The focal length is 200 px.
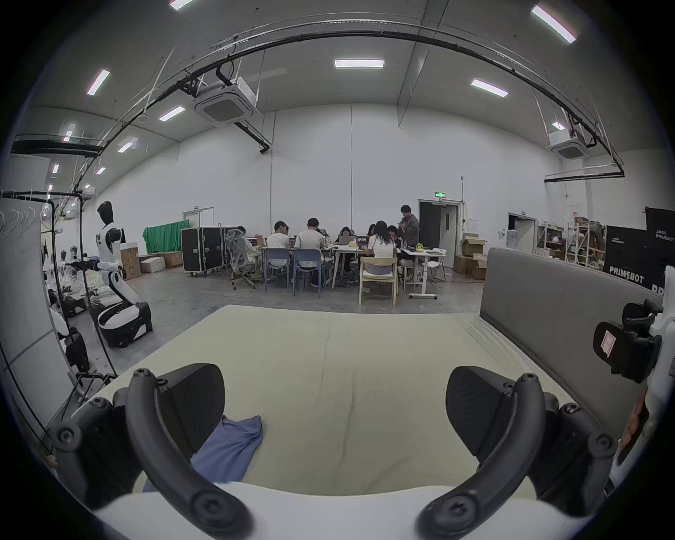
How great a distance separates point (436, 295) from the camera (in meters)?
3.10

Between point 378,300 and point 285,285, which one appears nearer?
point 378,300

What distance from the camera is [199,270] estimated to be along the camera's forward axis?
4332mm

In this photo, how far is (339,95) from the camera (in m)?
4.64

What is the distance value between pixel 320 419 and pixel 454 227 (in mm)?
6945

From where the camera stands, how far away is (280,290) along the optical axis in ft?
11.87

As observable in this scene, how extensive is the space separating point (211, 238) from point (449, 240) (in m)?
7.42

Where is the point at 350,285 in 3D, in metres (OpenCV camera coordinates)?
(0.251, 0.304, 4.021)

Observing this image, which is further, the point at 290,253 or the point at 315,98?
the point at 315,98

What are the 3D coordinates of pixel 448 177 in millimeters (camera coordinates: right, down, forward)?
(3564, -3024, 5340)

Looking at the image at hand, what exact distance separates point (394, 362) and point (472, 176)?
710.4cm

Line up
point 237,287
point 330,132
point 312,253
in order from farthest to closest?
point 330,132 > point 237,287 > point 312,253

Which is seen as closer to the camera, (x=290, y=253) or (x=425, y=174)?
(x=290, y=253)

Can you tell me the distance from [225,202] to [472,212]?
8.43 meters

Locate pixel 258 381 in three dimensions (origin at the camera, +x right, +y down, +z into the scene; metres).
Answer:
(-0.314, 0.440, 0.679)

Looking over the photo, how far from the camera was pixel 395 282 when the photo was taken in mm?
2909

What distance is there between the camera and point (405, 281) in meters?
3.87

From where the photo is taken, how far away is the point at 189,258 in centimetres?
428.3

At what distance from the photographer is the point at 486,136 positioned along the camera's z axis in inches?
189.45

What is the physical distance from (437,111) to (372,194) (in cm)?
404.9

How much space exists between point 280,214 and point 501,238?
7.71m

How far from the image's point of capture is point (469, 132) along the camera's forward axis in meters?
4.88

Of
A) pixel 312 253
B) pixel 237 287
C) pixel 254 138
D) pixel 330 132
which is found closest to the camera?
pixel 312 253
